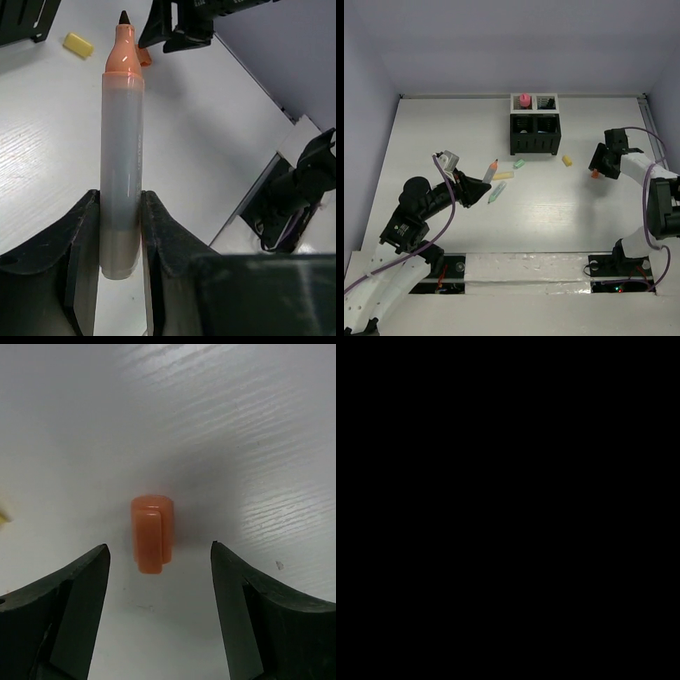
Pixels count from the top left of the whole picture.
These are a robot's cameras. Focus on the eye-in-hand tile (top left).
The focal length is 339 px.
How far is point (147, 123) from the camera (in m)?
0.526
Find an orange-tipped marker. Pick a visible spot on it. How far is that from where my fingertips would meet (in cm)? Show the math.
Where the fingertips would meet: pixel (121, 196), depth ≈ 14.9 cm
Orange-tipped marker: pixel (121, 162), depth ≈ 12.4 cm
Forward = object depth − fingertip depth = 12.4 − 14.9 = -2.5 cm
Right of the fingertips ≈ 0.1 cm
Down from the fingertips ≈ -1.5 cm
Straight-line distance = √(forward² + right² + down²) = √((-2.5)² + 0.1² + (-1.5)²) = 2.9 cm
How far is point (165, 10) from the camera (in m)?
0.487
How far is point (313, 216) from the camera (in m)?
0.625
